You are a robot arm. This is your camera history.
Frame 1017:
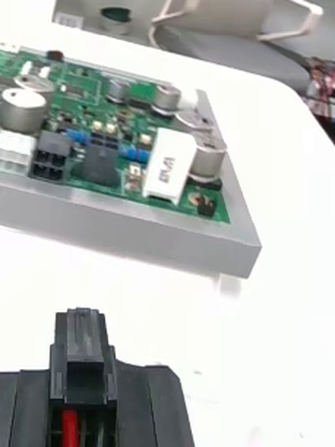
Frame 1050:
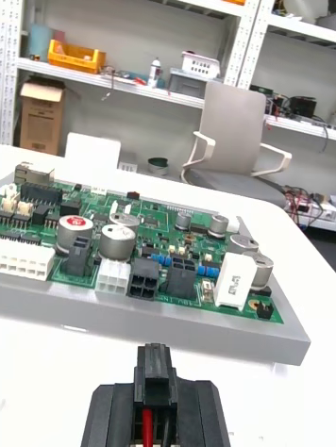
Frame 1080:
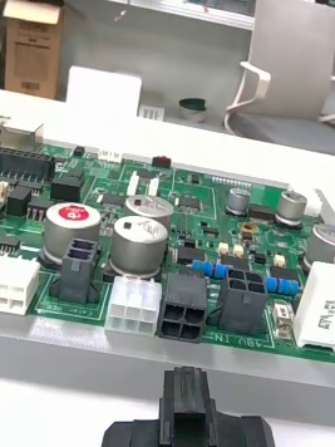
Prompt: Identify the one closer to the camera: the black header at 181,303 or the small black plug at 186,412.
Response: The small black plug

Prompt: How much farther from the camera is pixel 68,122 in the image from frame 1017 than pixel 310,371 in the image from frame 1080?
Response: 0.114 m

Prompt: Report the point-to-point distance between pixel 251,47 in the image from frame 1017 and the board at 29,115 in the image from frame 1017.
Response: Roughly 2.059 m

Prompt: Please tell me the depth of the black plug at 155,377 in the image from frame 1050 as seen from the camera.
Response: Roughly 0.102 m

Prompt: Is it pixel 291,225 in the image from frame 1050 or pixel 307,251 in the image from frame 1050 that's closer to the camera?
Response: Pixel 307,251 in the image from frame 1050

